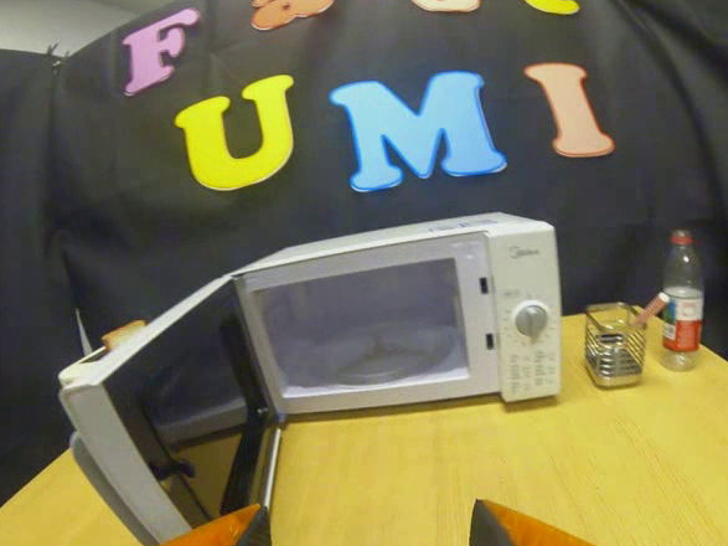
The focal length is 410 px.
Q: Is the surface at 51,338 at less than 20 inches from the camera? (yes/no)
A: no
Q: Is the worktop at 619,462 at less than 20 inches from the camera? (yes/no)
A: yes
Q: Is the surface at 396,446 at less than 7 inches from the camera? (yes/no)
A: no
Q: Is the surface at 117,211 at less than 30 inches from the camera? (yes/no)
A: no
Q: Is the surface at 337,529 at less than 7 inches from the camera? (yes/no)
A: no
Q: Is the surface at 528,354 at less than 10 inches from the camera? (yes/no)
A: no
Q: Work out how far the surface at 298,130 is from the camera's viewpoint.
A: 34.3 inches
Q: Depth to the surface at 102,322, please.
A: 37.0 inches
